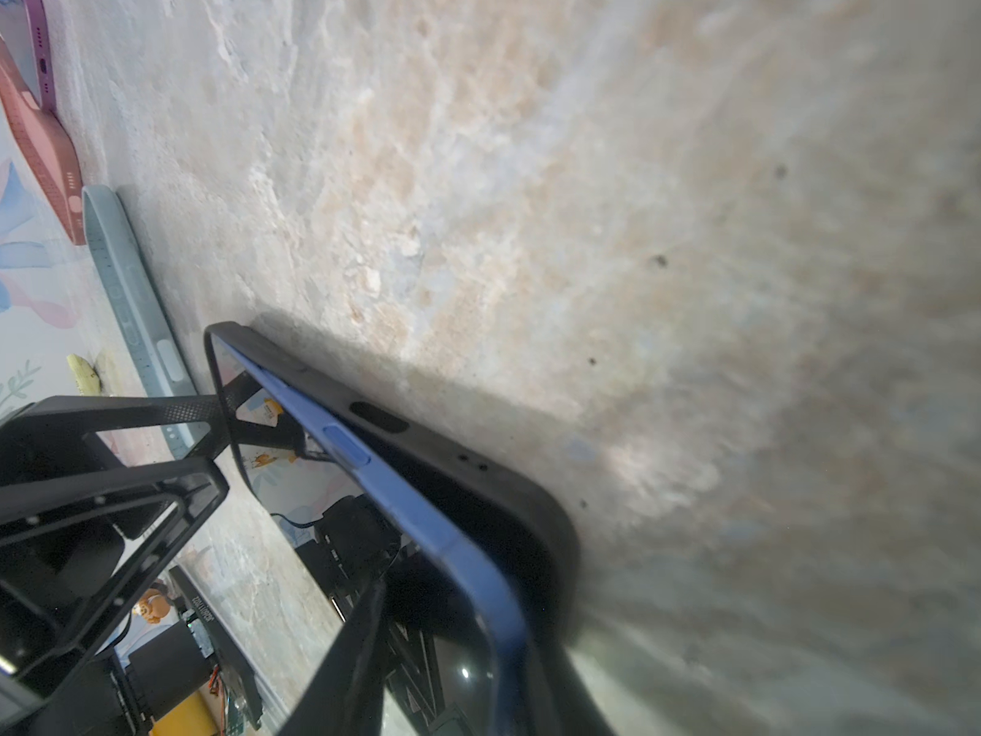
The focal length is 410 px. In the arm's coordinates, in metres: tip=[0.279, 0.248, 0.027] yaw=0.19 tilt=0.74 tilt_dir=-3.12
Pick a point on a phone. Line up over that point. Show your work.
Phone: pixel (17, 32)
Going straight down, the gripper lands at: (481, 564)
Error right in the image ≈ -0.330 m
Error up in the image ≈ 0.170 m
Image right, in the arm's axes = (cos(yaw), sin(yaw)) = (cos(0.19), sin(0.19)) = (0.982, 0.189)
Image up, in the arm's axes = (-sin(yaw), cos(yaw)) = (-0.189, 0.982)
Move = error right · image right + error up · image up = -0.330 · (0.982, 0.189) + 0.170 · (-0.189, 0.982) = (-0.356, 0.105) m
New position = tip + move = (0.279, 0.248) + (-0.356, 0.105) = (-0.077, 0.353) m
Distance to move = √((-0.356)² + 0.105²) = 0.371 m
Lined up before the move (within 0.02 m)? 0.371 ≥ 0.02, so no
